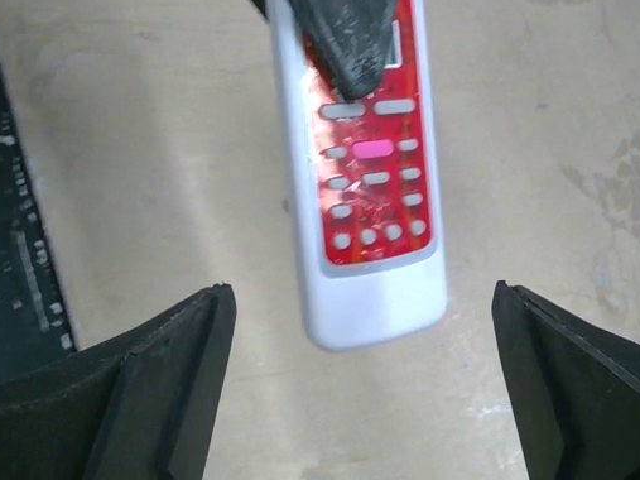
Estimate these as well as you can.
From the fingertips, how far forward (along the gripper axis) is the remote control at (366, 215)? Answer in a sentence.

The gripper's remaining advance to be level with the remote control at (366, 215) is 35 millimetres.

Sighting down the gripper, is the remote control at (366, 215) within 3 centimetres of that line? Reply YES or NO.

YES

